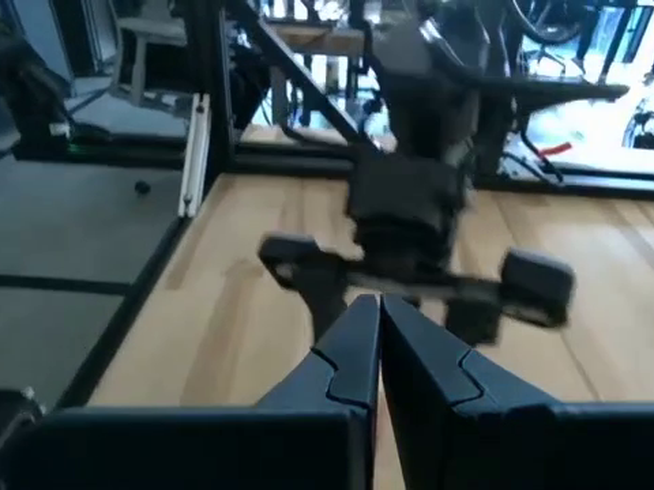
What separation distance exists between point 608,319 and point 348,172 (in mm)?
352

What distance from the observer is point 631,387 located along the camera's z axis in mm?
341

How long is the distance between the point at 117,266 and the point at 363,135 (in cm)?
143.4

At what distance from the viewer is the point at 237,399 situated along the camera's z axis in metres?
0.324

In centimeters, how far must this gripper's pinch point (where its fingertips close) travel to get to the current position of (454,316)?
14.1

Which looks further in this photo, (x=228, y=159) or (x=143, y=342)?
(x=228, y=159)

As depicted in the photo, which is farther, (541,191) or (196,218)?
(541,191)

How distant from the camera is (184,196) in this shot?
0.528m

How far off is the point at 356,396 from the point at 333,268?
0.202m

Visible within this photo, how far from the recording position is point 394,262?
259mm

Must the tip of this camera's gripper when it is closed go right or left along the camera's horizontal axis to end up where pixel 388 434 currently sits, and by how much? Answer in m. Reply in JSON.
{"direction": "right", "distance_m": 0.028}

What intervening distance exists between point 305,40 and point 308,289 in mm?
1414

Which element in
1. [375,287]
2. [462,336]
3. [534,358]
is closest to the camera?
[462,336]

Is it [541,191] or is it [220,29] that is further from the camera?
[541,191]

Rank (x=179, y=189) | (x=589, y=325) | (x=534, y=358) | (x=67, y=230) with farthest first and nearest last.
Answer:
(x=67, y=230)
(x=179, y=189)
(x=589, y=325)
(x=534, y=358)

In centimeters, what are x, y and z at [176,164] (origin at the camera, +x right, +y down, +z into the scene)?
(-20.3, -11.0, 60.6)

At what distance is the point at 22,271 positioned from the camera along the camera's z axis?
1.670 meters

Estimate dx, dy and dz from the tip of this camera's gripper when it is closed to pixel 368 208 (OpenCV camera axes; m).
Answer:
(0.007, -0.037, 0.126)

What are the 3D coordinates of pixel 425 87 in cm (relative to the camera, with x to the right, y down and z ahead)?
(5.3, -8.4, 23.4)

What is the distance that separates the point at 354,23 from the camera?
58.62 inches

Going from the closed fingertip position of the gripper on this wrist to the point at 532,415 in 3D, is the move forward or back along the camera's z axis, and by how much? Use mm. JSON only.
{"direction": "back", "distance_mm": 71}

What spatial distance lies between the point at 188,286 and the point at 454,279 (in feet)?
0.872

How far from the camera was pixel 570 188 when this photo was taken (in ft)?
1.961

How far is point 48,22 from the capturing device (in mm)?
2799

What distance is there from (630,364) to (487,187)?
1.008 feet

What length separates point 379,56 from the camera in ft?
0.792

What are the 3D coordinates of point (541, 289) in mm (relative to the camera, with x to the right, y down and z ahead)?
(110, 23, 221)
